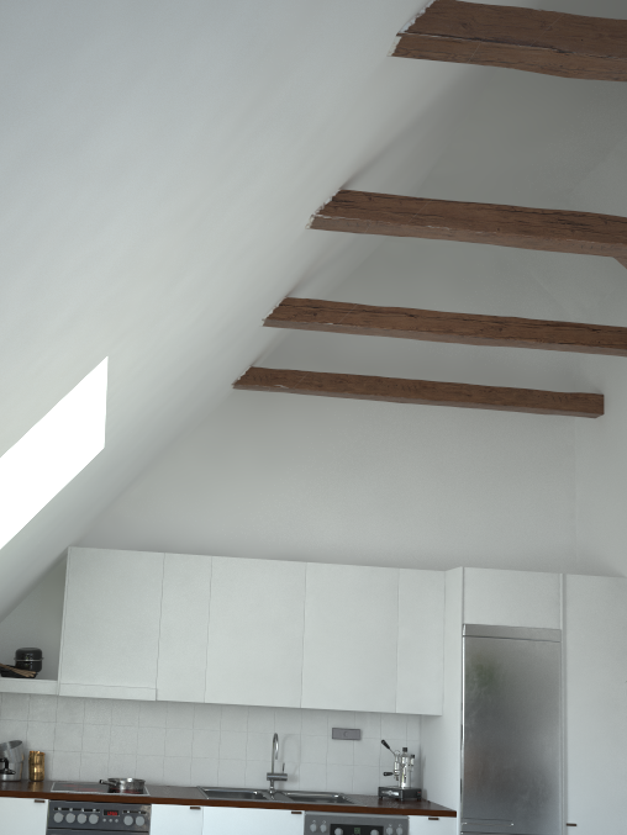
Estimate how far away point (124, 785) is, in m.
6.641
